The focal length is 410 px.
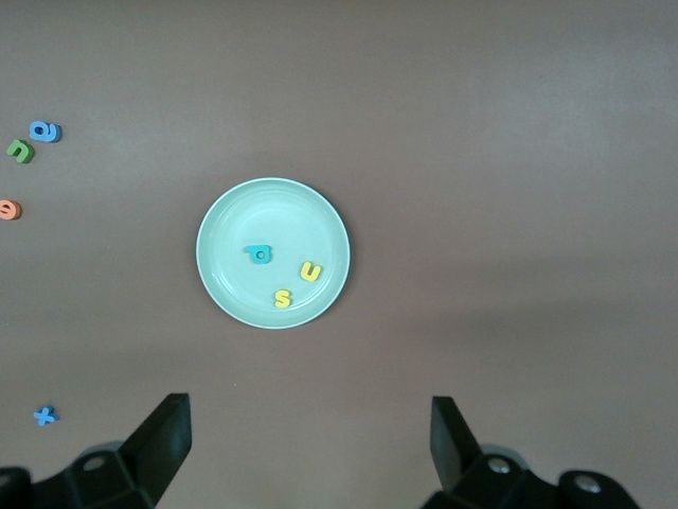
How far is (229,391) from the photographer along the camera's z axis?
0.59 meters

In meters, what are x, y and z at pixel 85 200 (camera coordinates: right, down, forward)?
(-0.343, -0.074, 0.544)

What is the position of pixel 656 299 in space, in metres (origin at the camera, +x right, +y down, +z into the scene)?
(0.446, 0.062, 0.576)

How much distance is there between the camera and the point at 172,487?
0.62 meters

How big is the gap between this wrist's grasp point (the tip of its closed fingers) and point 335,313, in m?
0.41

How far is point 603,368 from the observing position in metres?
0.59

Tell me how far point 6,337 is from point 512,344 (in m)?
0.72

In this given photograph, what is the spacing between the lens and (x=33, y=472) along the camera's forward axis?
0.61 meters

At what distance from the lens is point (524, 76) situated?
1.720ft

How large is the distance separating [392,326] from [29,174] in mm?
529

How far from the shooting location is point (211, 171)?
1.770 ft

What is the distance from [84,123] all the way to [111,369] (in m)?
0.34

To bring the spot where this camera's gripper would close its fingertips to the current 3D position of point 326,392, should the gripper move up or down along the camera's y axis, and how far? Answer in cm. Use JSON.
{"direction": "down", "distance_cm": 13.8}

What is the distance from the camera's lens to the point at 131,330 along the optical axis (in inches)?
22.63

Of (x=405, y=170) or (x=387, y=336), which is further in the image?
(x=387, y=336)

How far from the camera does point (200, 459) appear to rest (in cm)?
61.0

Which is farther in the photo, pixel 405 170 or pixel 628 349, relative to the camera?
pixel 628 349

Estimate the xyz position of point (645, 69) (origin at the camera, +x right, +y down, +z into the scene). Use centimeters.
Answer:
(39.2, -24.1, 52.4)

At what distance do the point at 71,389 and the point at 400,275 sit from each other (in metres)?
0.50

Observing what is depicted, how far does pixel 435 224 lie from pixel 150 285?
15.75 inches

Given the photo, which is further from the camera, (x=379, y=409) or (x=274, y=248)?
(x=379, y=409)

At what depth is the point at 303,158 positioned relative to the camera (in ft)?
1.76

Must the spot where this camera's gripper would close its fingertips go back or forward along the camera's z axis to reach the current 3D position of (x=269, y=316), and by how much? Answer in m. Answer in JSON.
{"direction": "forward", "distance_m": 0.396}

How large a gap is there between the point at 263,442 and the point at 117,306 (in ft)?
0.94

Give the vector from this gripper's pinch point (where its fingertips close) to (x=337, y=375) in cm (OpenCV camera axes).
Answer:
(0.5, 11.2, 42.6)
